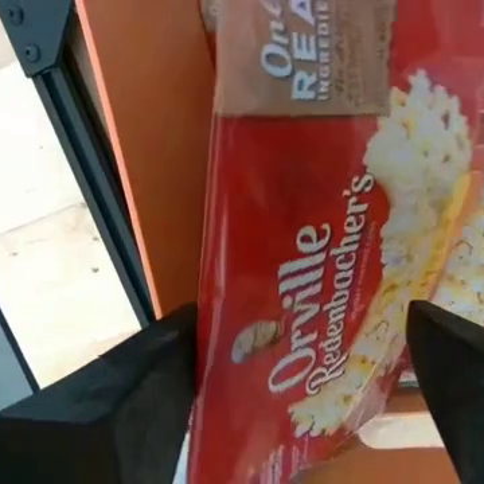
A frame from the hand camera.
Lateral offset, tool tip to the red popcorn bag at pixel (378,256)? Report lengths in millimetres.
Probably 20 millimetres right.
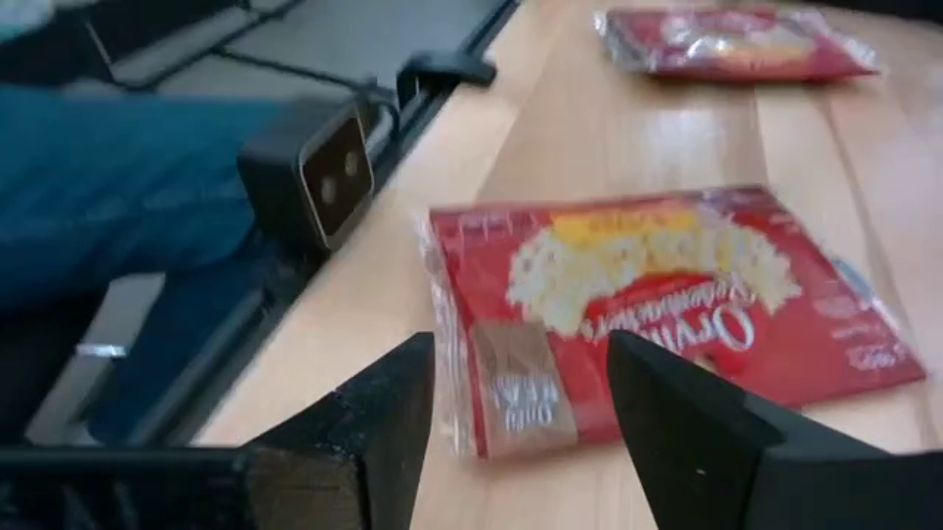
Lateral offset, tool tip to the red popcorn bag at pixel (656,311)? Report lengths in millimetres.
Probably 54 millimetres right.
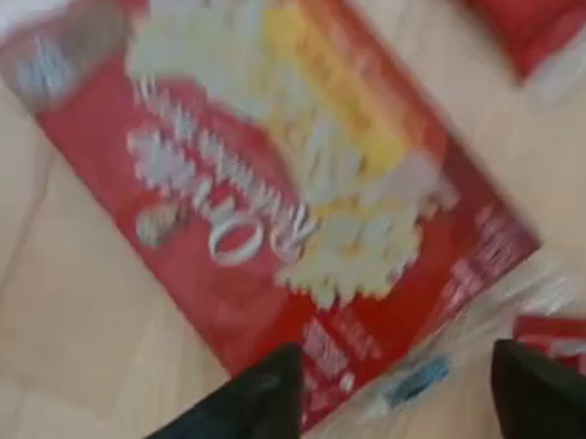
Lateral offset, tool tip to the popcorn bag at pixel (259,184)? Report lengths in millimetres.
Probably 39 millimetres left.
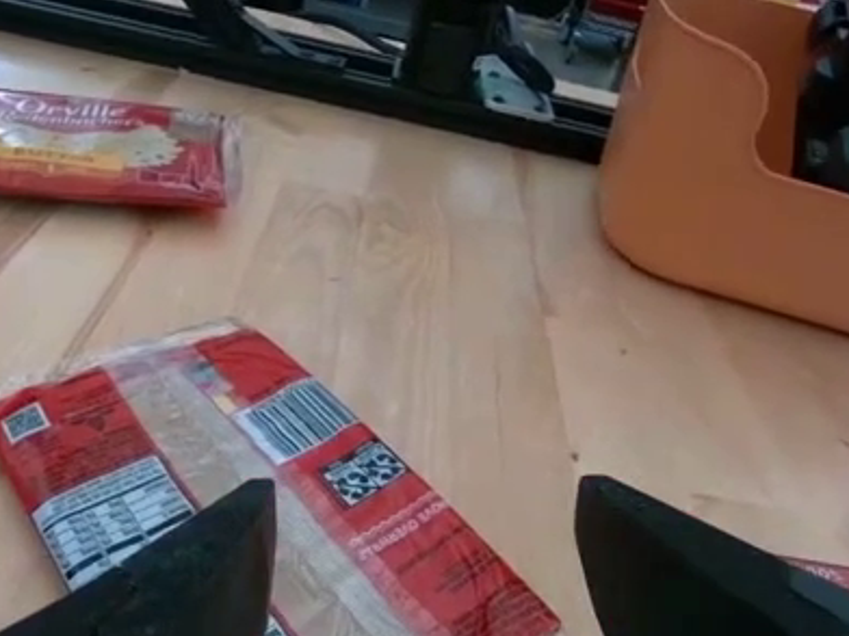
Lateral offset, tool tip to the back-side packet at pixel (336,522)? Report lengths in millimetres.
Probably 16 millimetres left.
